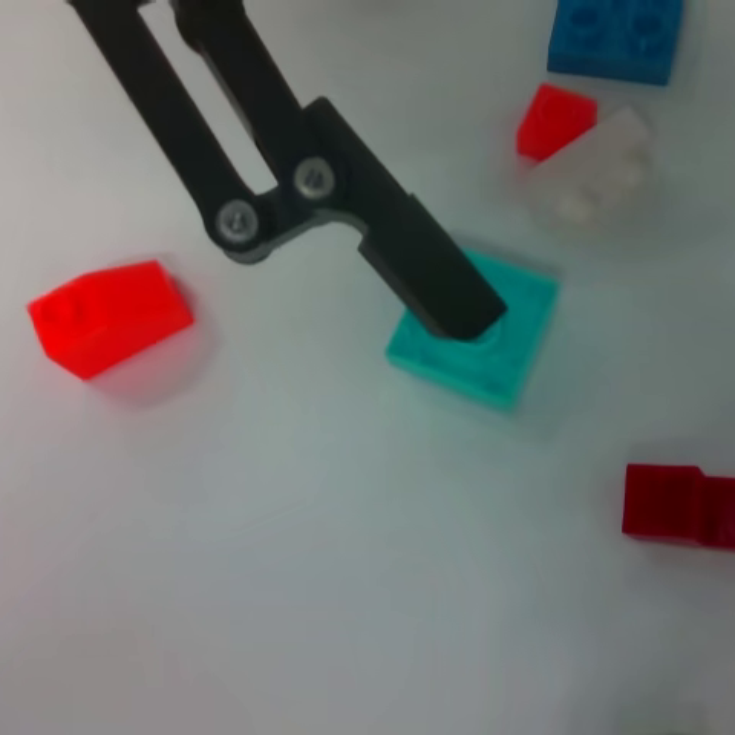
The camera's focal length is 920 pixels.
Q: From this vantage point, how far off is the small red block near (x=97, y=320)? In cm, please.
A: Its depth is about 22.1 centimetres.
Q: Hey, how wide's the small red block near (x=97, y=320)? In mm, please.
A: Somewhere near 22 millimetres.
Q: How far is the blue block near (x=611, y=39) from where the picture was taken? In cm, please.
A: Close to 23.5 centimetres.
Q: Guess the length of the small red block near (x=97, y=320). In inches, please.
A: Probably 1.3 inches.
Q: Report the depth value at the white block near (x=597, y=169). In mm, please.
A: About 223 millimetres from the camera.
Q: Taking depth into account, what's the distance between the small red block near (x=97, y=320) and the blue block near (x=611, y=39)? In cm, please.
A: Around 14.4 centimetres.
